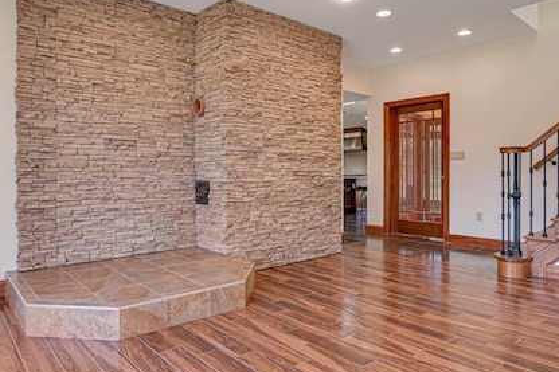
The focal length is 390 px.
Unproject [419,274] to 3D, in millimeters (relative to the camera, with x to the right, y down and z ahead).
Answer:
(1396, 880, 4004)

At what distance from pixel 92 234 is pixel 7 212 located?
0.69 meters

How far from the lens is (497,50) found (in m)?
5.23

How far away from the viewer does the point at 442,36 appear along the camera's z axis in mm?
5017

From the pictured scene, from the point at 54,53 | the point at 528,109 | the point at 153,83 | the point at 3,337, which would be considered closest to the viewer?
the point at 3,337

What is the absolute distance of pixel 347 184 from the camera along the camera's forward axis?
31.9ft

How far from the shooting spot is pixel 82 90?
11.4 ft

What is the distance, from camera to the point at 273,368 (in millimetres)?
2127

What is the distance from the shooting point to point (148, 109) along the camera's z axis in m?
3.88

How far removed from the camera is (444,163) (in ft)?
19.2

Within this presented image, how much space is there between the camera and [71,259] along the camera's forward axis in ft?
11.4

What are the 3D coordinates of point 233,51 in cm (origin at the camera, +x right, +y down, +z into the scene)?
(-46, -133, 383)

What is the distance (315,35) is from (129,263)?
327cm

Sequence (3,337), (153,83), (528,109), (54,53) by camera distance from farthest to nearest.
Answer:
(528,109) → (153,83) → (54,53) → (3,337)

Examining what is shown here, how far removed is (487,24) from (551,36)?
2.87 ft

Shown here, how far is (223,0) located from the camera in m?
3.80

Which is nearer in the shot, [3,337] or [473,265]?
[3,337]

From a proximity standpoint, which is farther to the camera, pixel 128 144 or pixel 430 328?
pixel 128 144

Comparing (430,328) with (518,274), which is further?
(518,274)

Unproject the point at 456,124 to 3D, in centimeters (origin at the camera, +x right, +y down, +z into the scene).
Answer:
(252, -89, 567)

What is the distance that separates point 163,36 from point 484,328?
12.4ft

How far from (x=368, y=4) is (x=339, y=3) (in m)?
0.31

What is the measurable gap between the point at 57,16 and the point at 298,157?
8.92 ft
